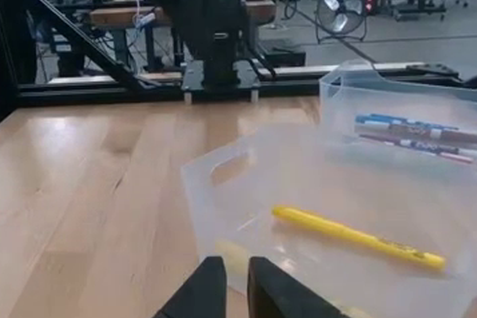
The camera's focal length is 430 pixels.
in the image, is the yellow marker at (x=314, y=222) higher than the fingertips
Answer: Yes.
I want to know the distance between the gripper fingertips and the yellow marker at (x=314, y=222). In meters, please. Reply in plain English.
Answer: The Euclidean distance from the gripper fingertips to the yellow marker at (x=314, y=222) is 0.285 meters.
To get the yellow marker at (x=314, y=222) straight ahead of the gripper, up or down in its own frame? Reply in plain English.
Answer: For pointing at the yellow marker at (x=314, y=222), the required vertical shift in the end effector's frame is down.
